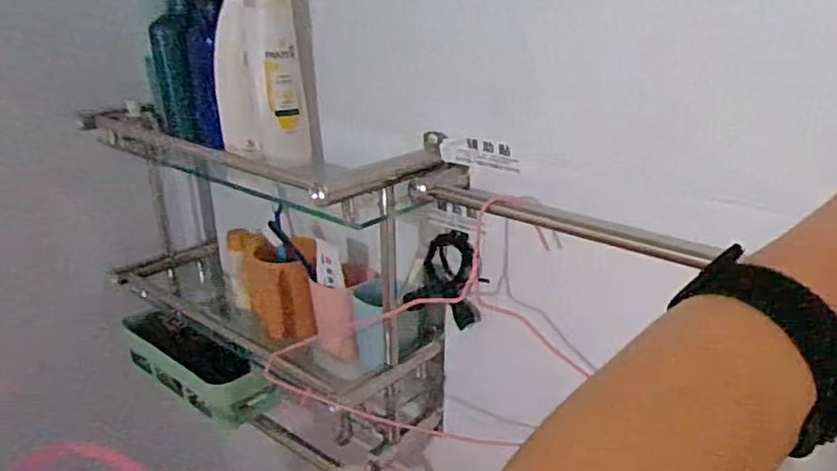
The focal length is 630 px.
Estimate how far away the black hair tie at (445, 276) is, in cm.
65.8
